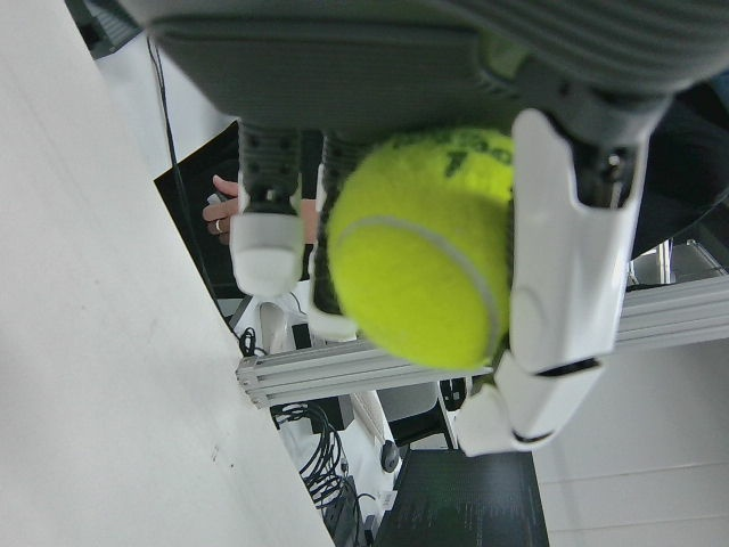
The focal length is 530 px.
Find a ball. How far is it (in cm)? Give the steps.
Pixel: (418, 233)
Endpoints: (419, 133), (419, 362)
Size in the image = 362 - 133 = 229 px
Real size ≈ 4.7 cm
Depth = focal length × real size / size in the image = 530 × 4.7 / 229 = 10.9 cm
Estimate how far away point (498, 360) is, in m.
0.107
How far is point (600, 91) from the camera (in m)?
0.067
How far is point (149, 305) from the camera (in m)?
0.502
